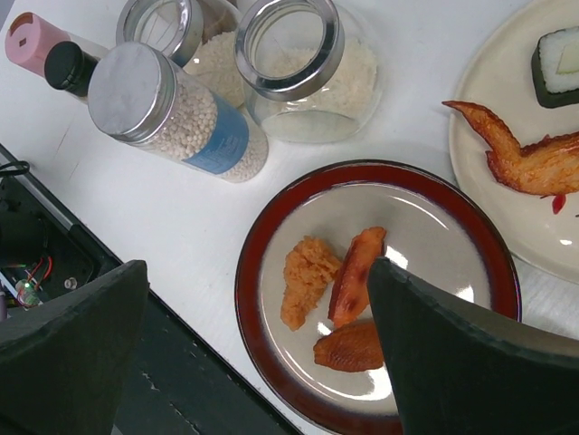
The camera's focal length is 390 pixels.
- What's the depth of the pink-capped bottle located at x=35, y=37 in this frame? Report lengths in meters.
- Estimated at 0.314 m.
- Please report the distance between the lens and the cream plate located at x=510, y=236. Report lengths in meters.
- About 0.275 m.
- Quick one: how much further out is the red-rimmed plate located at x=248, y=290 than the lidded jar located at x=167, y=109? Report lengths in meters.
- Close to 0.106 m.
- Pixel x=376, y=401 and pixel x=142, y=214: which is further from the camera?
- Pixel x=142, y=214, it's more distant.
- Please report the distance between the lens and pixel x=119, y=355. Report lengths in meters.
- Its depth is about 0.117 m.
